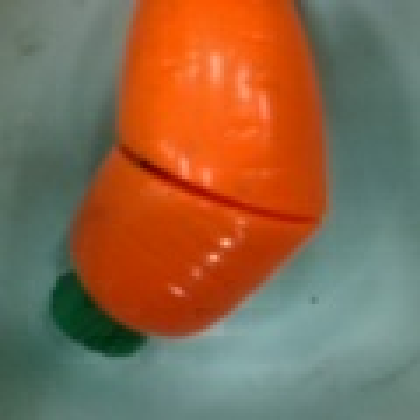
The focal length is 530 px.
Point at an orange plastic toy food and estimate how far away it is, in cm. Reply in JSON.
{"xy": [215, 176], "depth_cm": 7.4}
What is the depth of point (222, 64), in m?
0.074
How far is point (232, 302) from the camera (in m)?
0.086
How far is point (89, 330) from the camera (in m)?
0.095
